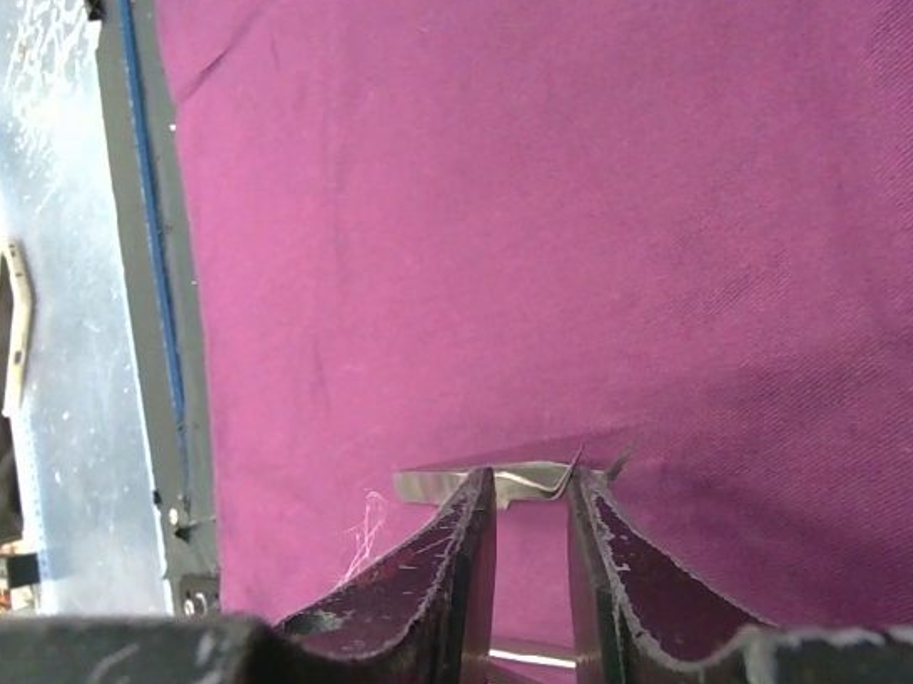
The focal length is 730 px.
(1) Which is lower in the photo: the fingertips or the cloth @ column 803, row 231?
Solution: the fingertips
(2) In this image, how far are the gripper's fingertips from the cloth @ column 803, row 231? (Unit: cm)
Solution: 7.1
